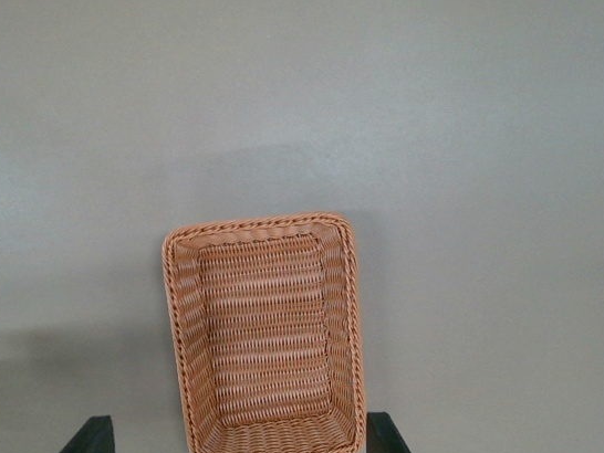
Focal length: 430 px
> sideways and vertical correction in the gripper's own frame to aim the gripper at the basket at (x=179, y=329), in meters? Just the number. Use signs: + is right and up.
(-0.101, -0.068)
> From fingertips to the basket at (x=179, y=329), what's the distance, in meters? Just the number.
0.404
